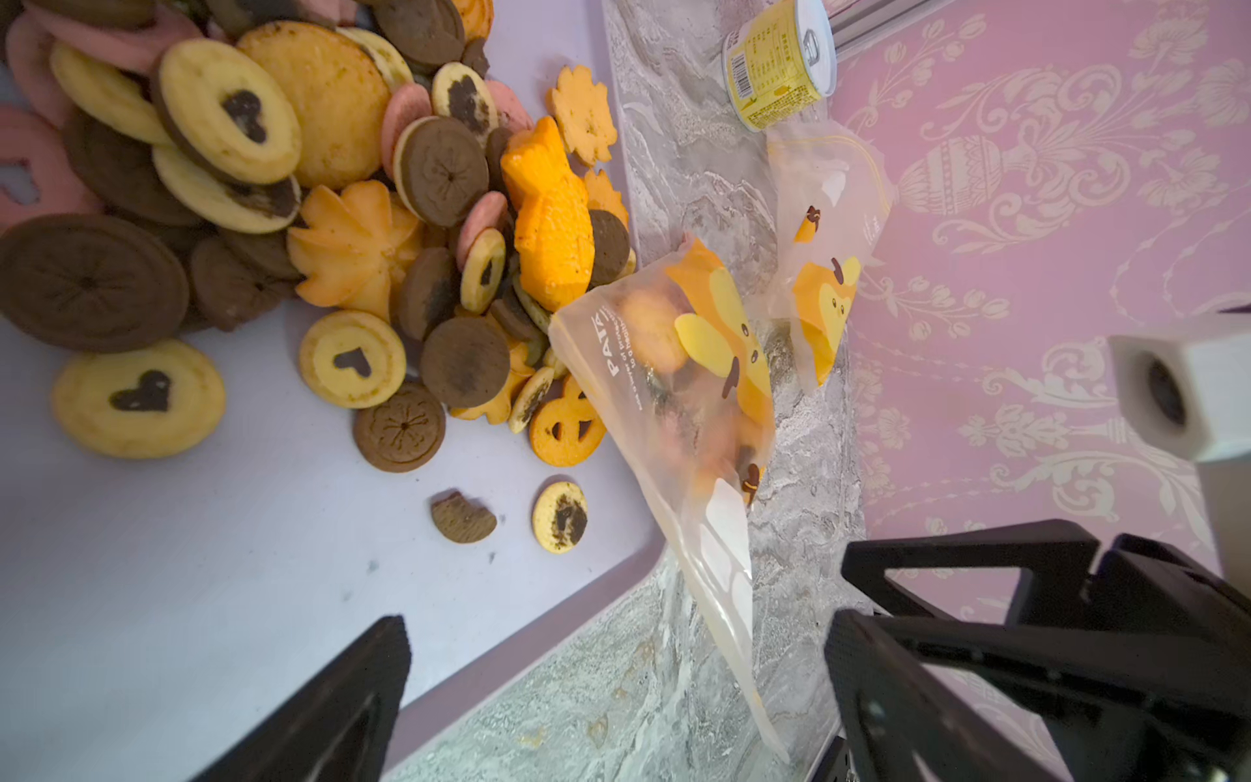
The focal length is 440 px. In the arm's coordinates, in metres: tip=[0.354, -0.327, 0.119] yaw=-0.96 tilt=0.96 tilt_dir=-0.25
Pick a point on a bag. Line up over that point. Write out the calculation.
Bag: pixel (683, 378)
Going straight down, the gripper lands at: (422, 549)
Gap right in the image ≈ 0.093 m
Gap up in the image ≈ 0.063 m
Image right, in the arm's axes = (cos(yaw), sin(yaw)) = (cos(-0.96), sin(-0.96)) = (0.574, -0.819)
Image up, in the arm's axes = (-sin(yaw), cos(yaw)) = (0.819, 0.574)
Move = gap right × image right + gap up × image up = 0.093 × (0.574, -0.819) + 0.063 × (0.819, 0.574) = (0.105, -0.040) m
New position = tip + move = (0.354, -0.327) + (0.105, -0.040) = (0.459, -0.367) m
Distance to move = √(0.105² + (-0.040)²) = 0.112 m
Lined up before moving (within 0.02 m)? 0.112 ≥ 0.02, so no
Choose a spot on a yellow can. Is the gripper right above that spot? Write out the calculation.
Yellow can: pixel (779, 64)
Going straight down, the gripper lands at: (422, 549)
Gap right in the image ≈ 0.232 m
Gap up in the image ≈ 0.295 m
Image right, in the arm's axes = (cos(yaw), sin(yaw)) = (cos(-0.96), sin(-0.96)) = (0.574, -0.819)
Image up, in the arm's axes = (-sin(yaw), cos(yaw)) = (0.819, 0.574)
Move = gap right × image right + gap up × image up = 0.232 × (0.574, -0.819) + 0.295 × (0.819, 0.574) = (0.375, -0.021) m
New position = tip + move = (0.354, -0.327) + (0.375, -0.021) = (0.729, -0.348) m
Distance to move = √(0.375² + (-0.021)²) = 0.376 m
Lined up (within 0.02 m)? 0.376 ≥ 0.02, so no
